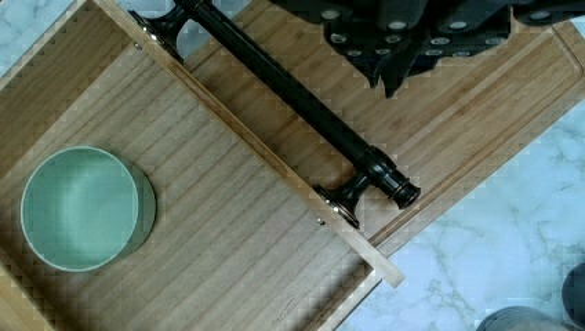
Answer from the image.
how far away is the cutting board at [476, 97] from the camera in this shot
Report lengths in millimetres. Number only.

422

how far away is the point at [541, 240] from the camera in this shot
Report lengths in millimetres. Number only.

418

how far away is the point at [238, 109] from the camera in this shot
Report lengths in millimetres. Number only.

444

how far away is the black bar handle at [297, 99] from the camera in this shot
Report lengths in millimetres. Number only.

366

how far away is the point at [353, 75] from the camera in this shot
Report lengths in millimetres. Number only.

438

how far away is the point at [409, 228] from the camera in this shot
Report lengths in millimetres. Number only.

414

